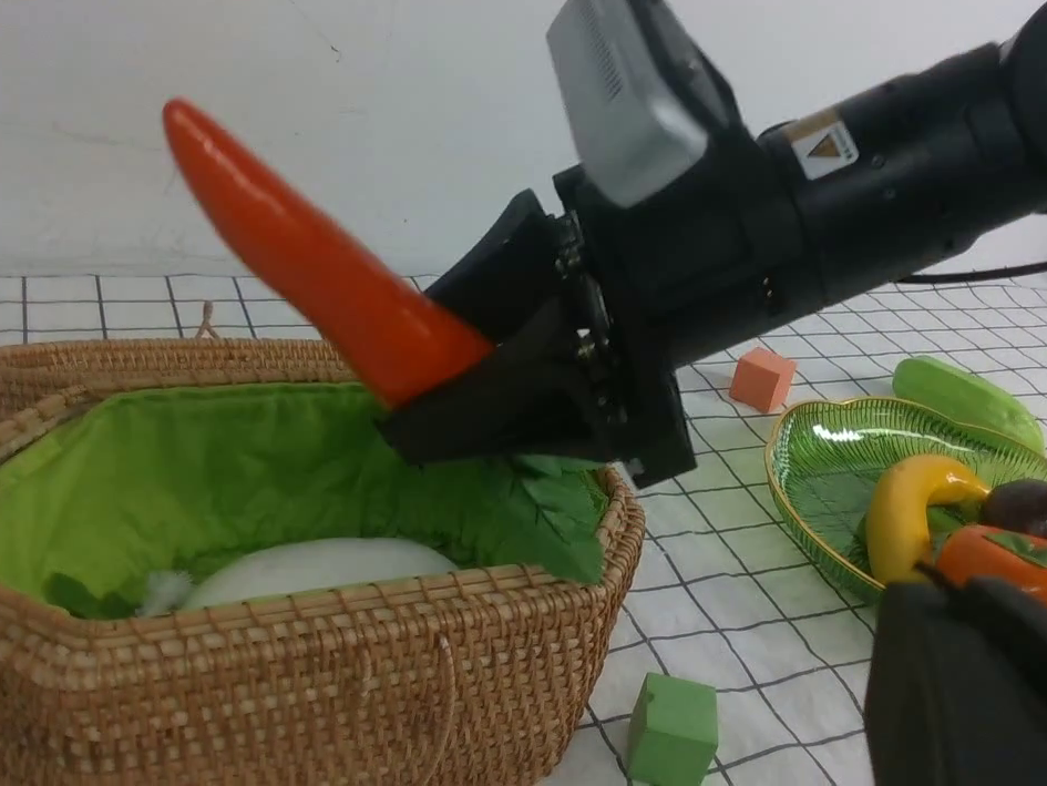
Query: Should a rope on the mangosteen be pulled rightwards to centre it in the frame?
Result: no
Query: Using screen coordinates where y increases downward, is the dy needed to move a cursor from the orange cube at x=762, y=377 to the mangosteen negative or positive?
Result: positive
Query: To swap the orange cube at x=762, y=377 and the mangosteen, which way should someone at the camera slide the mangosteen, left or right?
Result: left
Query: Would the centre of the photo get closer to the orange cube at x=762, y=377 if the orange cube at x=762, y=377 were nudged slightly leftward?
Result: yes
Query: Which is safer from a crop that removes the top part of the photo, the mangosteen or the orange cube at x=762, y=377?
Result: the mangosteen
